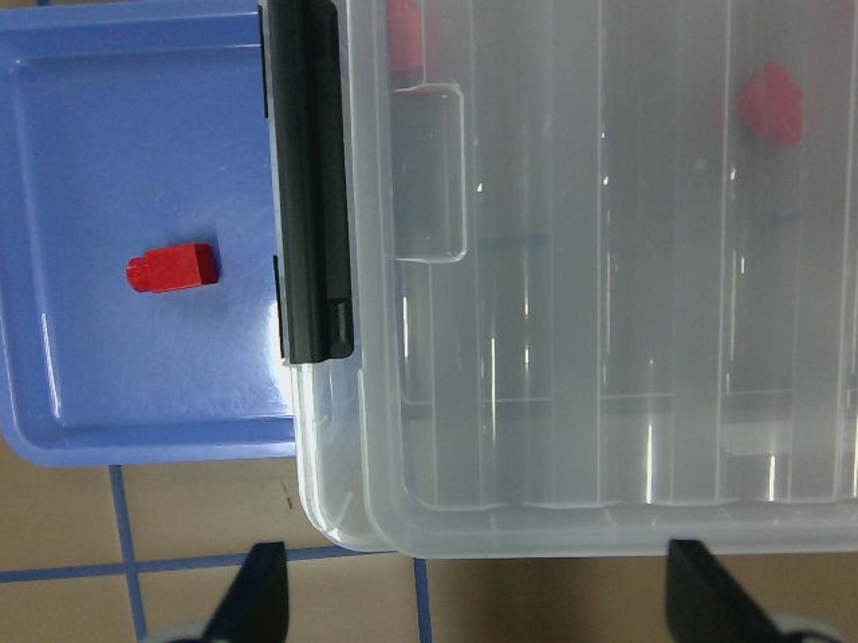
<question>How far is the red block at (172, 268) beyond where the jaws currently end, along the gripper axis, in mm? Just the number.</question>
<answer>300</answer>
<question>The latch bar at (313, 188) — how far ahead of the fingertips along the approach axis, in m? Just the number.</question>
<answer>0.158</answer>
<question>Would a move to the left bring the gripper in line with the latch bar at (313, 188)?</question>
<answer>yes</answer>
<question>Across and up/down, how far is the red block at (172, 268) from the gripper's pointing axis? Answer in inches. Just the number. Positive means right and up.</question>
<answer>(-8.0, 2.6)</answer>
